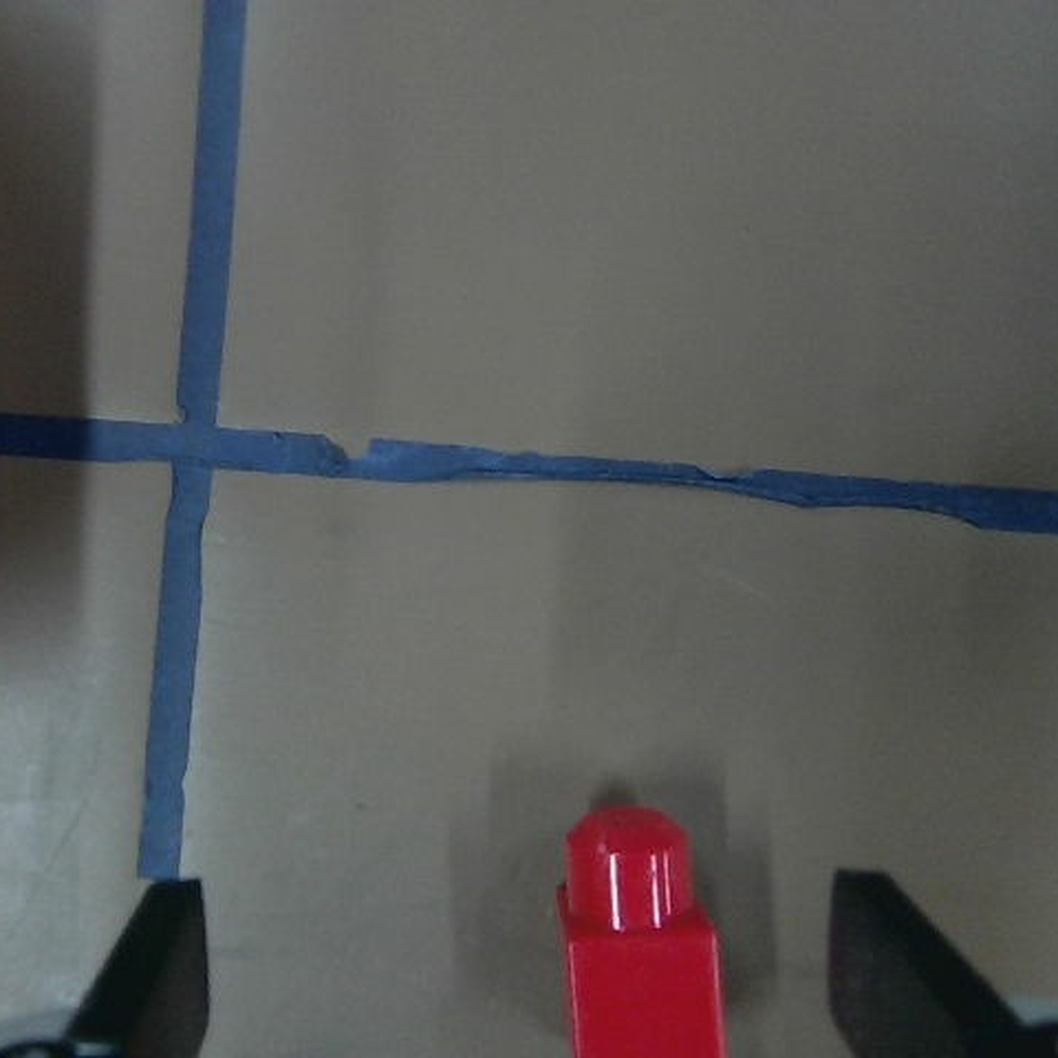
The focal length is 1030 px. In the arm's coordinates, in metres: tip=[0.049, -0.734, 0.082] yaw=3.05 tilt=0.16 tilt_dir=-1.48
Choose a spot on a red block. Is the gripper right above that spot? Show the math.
Red block: at (640, 942)
Going straight down, the gripper lands at: (499, 790)
Error right in the image: about 0.027 m
Error up in the image: about -0.025 m
Image right, in the arm's axes = (cos(yaw), sin(yaw)) = (cos(3.05), sin(3.05)) = (-0.996, 0.091)
Image up, in the arm's axes = (-sin(yaw), cos(yaw)) = (-0.091, -0.996)
Move = error right * image right + error up * image up = 0.027 * (-0.996, 0.091) + (-0.025) * (-0.091, -0.996) = (-0.025, 0.027) m
Goal = tip + move = (0.049, -0.734) + (-0.025, 0.027) = (0.024, -0.707) m
Length of the move = sqrt((-0.025)^2 + 0.027^2) = 0.037 m
Lined up (within 0.02 m)? 0.037 >= 0.02, so no
